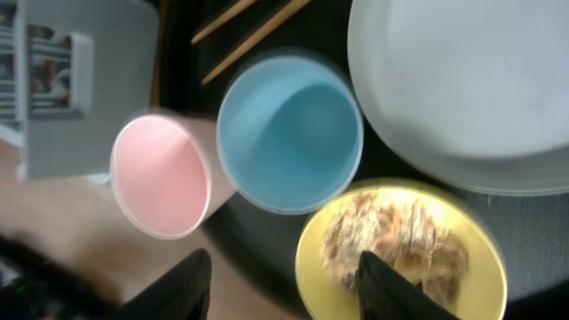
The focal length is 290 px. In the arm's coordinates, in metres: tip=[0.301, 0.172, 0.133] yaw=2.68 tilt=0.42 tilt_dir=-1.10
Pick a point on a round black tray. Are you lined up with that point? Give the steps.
Round black tray: pixel (253, 235)
Spot straight below the gripper: (318, 210)
Error right in the image ≈ -0.077 m
Error up in the image ≈ -0.064 m
Image right, in the arm's axes = (cos(yaw), sin(yaw)) = (cos(2.68), sin(2.68)) = (-0.895, 0.445)
Image up, in the arm's axes = (-sin(yaw), cos(yaw)) = (-0.445, -0.895)
Move = error right · image right + error up · image up = -0.077 · (-0.895, 0.445) + (-0.064) · (-0.445, -0.895) = (0.097, 0.023) m
Target = tip + move = (0.301, 0.172) + (0.097, 0.023) = (0.398, 0.195) m
Distance to move = √(0.097² + 0.023²) = 0.100 m
Lined up (within 0.02 m)? 0.100 ≥ 0.02, so no
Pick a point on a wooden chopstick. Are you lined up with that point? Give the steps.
Wooden chopstick: pixel (268, 30)
Spot straight below the gripper: (318, 210)
Error right in the image ≈ -0.061 m
Error up in the image ≈ 0.108 m
Image right, in the arm's axes = (cos(yaw), sin(yaw)) = (cos(2.68), sin(2.68)) = (-0.895, 0.445)
Image up, in the arm's axes = (-sin(yaw), cos(yaw)) = (-0.445, -0.895)
Move = error right · image right + error up · image up = -0.061 · (-0.895, 0.445) + 0.108 · (-0.445, -0.895) = (0.007, -0.124) m
Target = tip + move = (0.301, 0.172) + (0.007, -0.124) = (0.308, 0.048) m
Distance to move = √(0.007² + (-0.124)²) = 0.124 m
Lined up (within 0.02 m)? 0.124 ≥ 0.02, so no
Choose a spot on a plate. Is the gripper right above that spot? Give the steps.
Plate: pixel (459, 62)
Spot straight below the gripper: (318, 210)
Error right in the image ≈ 0.070 m
Error up in the image ≈ 0.079 m
Image right, in the arm's axes = (cos(yaw), sin(yaw)) = (cos(2.68), sin(2.68)) = (-0.895, 0.445)
Image up, in the arm's axes = (-sin(yaw), cos(yaw)) = (-0.445, -0.895)
Move = error right · image right + error up · image up = 0.070 · (-0.895, 0.445) + 0.079 · (-0.445, -0.895) = (-0.098, -0.040) m
Target = tip + move = (0.301, 0.172) + (-0.098, -0.040) = (0.203, 0.132) m
Distance to move = √((-0.098)² + (-0.040)²) = 0.106 m
Lined up (within 0.02 m)? 0.106 ≥ 0.02, so no
